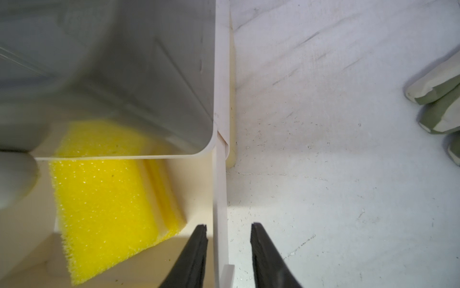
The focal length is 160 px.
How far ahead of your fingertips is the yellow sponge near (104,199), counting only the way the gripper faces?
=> 2.9 cm
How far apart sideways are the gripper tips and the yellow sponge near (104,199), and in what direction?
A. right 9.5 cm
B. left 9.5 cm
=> B.
